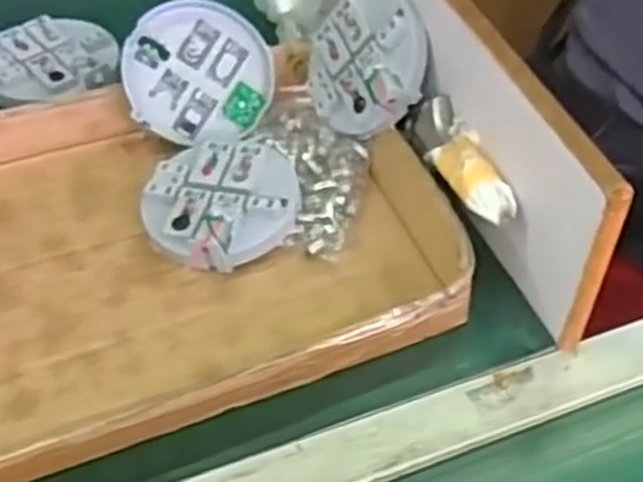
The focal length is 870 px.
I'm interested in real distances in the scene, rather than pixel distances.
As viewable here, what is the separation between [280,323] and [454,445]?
5.29 inches

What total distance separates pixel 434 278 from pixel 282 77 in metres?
0.22

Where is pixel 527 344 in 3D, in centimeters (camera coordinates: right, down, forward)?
(12.8, 6.4, 52.7)

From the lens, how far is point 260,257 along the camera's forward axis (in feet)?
1.88

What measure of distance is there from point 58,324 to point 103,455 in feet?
0.34

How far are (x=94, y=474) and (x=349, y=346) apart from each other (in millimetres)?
155

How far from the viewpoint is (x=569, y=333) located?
0.53 metres

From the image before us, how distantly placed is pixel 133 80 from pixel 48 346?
20.8 centimetres

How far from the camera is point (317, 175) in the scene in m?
0.61

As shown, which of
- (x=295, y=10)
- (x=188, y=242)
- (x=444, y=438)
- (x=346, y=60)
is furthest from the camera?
(x=295, y=10)

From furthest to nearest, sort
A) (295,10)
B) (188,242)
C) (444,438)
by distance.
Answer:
(295,10), (188,242), (444,438)

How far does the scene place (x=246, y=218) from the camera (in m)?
0.57

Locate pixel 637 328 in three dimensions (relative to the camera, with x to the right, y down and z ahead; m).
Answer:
(0.211, 0.058, 0.560)

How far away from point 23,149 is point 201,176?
0.441 ft

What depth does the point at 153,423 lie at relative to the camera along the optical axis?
475 millimetres

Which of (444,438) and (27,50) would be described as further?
(27,50)

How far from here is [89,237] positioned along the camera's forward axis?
23.56 inches

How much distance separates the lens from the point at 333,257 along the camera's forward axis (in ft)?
1.89

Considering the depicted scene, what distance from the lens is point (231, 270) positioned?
0.57 metres

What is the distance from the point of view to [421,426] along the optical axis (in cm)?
50.2

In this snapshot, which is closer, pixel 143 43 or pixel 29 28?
pixel 143 43

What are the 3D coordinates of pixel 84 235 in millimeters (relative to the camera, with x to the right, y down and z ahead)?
(-157, -3, 602)

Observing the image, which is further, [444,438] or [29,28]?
[29,28]
